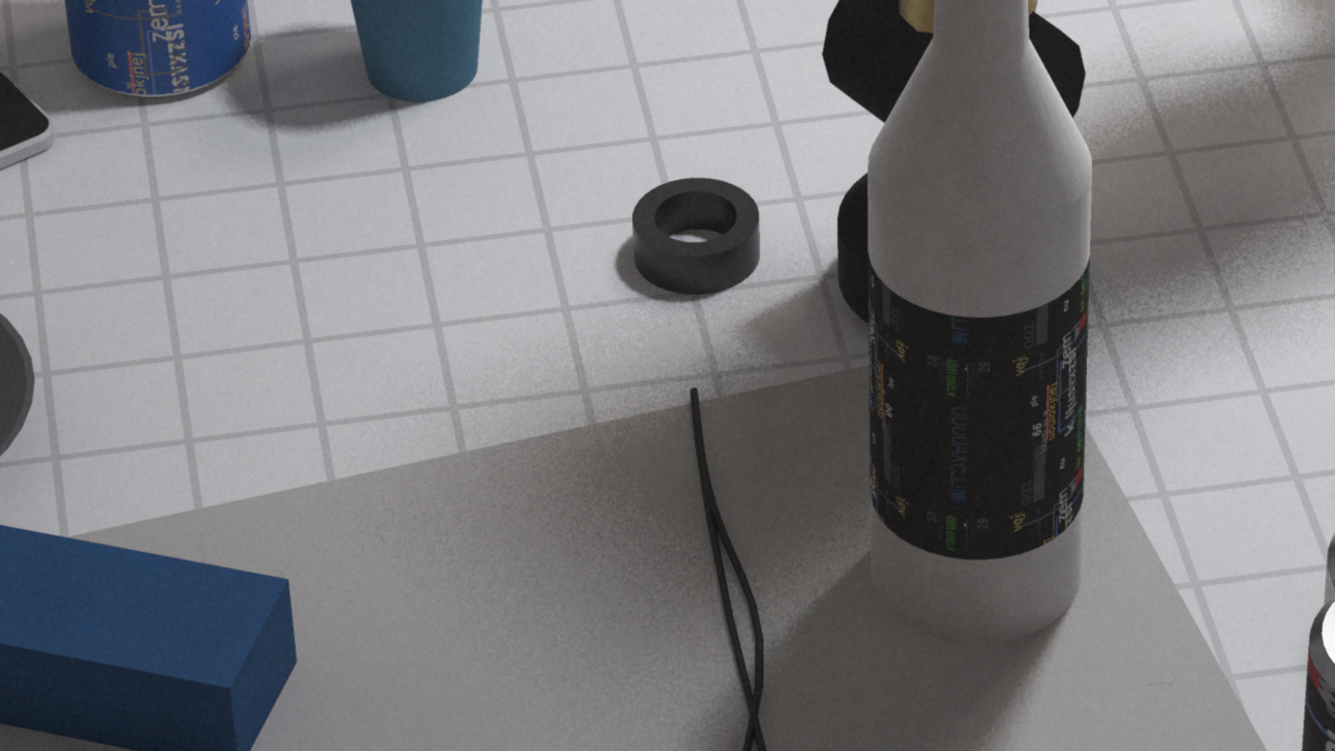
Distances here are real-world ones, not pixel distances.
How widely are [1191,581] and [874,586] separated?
0.114m

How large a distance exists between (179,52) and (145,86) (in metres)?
0.021

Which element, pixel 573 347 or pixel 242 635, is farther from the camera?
pixel 573 347

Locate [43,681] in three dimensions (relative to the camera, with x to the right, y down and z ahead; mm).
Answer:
(-218, 107, 1826)

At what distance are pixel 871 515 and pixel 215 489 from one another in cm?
25.1

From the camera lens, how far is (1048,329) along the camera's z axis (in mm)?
1780

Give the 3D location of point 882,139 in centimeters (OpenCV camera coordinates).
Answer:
(7.3, -8.0, 176.6)

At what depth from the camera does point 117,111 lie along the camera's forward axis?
2125mm

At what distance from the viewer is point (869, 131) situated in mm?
2099

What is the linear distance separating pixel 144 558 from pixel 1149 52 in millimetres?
513

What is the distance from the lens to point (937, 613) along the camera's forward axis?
1858 mm

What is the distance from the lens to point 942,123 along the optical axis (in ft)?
5.700

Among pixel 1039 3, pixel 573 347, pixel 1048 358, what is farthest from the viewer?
pixel 1039 3

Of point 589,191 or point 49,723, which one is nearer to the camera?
point 49,723

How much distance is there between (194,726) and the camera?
181.7cm

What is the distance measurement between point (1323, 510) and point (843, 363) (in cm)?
19.5

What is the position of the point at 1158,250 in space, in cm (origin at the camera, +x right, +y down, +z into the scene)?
(19.1, -4.9, 203.5)

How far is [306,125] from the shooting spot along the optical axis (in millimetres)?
2114

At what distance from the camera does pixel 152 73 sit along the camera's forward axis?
2118 mm

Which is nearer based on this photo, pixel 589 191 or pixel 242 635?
pixel 242 635

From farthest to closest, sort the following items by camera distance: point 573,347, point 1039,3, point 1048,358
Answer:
point 1039,3, point 573,347, point 1048,358

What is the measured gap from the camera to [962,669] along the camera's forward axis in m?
1.853

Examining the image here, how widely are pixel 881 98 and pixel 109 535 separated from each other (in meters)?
0.327
